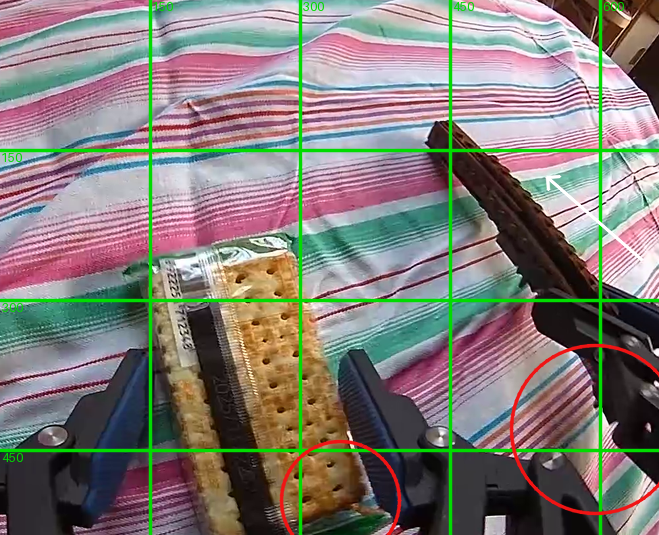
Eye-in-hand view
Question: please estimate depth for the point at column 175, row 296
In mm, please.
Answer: The camera sees the point at column 175, row 296 at a depth of 114 millimeters.

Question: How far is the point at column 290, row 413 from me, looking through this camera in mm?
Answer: The distance from the camera to the point at column 290, row 413 is 109 millimeters.

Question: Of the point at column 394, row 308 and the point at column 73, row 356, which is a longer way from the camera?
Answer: Seen from the camera, of the point at column 394, row 308 and the point at column 73, row 356 the further one is the point at column 394, row 308.

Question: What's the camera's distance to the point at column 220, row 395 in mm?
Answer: The point at column 220, row 395 is at a depth of 106 millimeters.

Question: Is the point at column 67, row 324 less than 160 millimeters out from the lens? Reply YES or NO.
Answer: YES

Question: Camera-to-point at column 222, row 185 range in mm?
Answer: The estimated depth of the point at column 222, row 185 from the camera is 155 millimeters.

